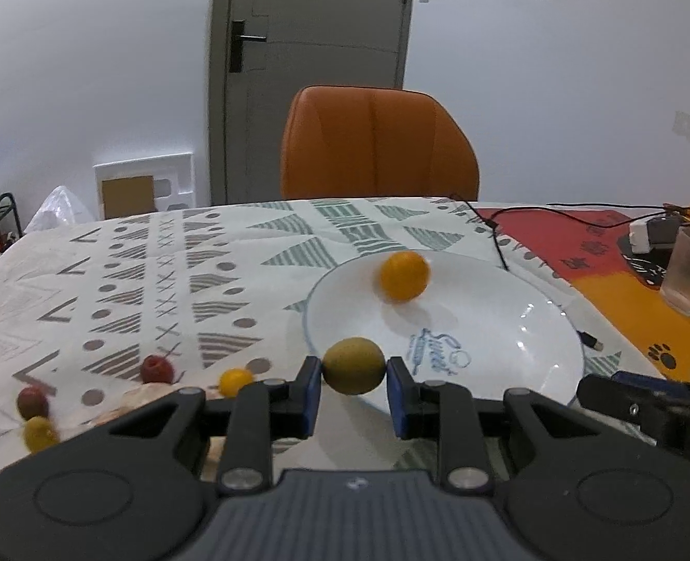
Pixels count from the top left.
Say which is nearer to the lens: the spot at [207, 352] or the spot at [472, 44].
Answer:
the spot at [207, 352]
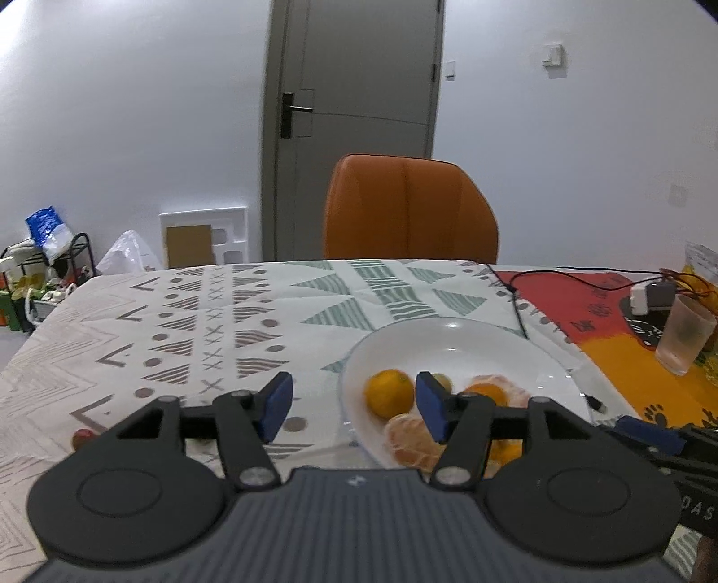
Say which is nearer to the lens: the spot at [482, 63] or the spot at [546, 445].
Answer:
the spot at [546, 445]
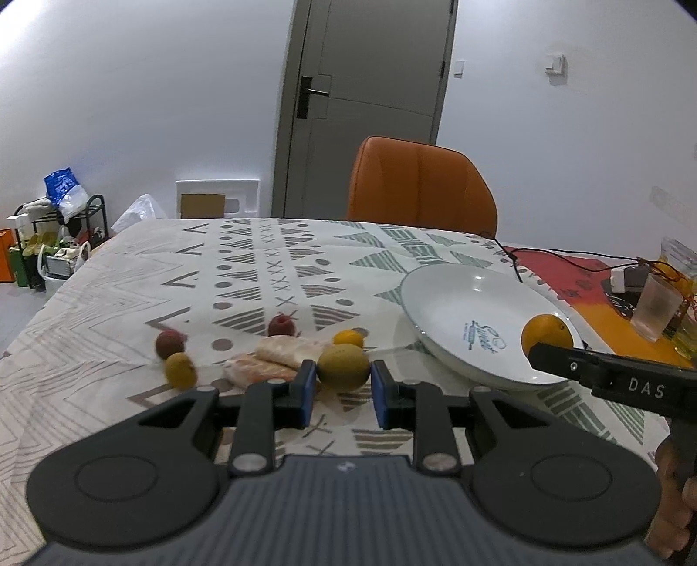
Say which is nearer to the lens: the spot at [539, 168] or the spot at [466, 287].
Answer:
the spot at [466, 287]
